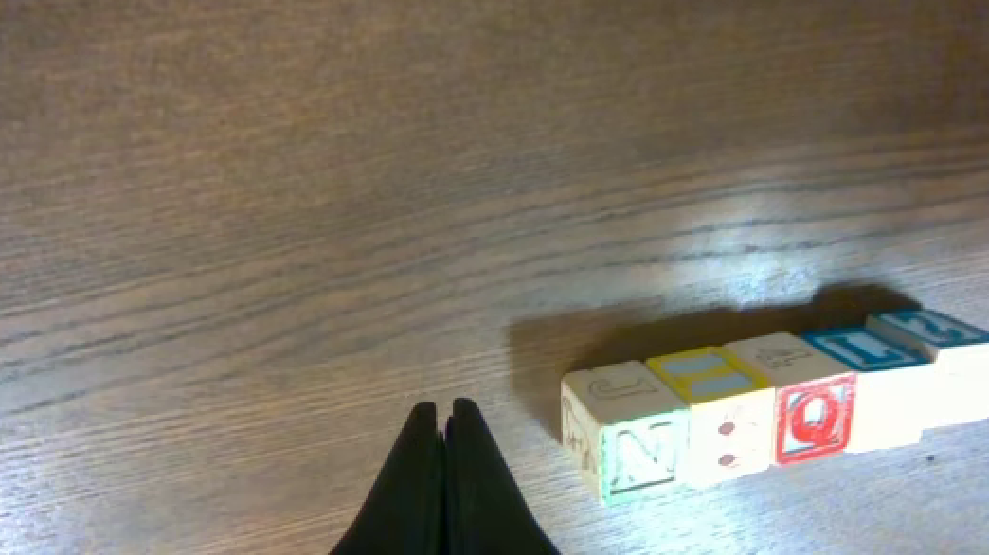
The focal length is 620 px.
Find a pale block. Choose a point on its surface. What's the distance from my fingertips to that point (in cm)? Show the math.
Where the fingertips would meet: at (443, 433), depth ≈ 9.5 cm
Pale block: at (624, 411), depth ≈ 18.6 cm
Forward = object depth - fingertip depth = 18.6 - 9.5 = 9.1 cm
Right of the fingertips ≈ 5.4 cm
Down from the fingertips ≈ 2.6 cm
Straight-line distance = sqrt(forward^2 + right^2 + down^2) = sqrt(9.1^2 + 5.4^2 + 2.6^2) = 10.9 cm
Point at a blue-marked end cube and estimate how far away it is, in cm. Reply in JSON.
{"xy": [872, 355], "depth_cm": 21.1}
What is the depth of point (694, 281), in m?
0.21
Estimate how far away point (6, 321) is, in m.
0.17
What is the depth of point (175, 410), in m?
0.18
